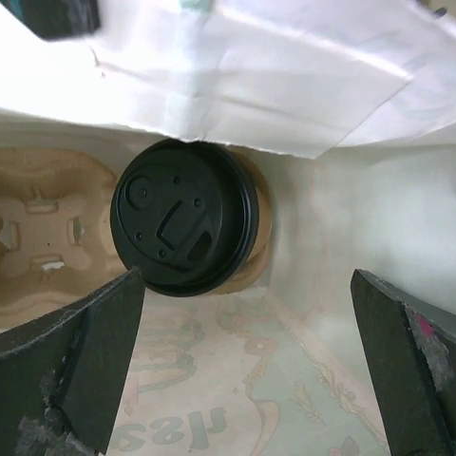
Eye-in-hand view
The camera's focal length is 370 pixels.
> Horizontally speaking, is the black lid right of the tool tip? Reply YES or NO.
NO
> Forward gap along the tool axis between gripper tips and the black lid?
4.8 cm
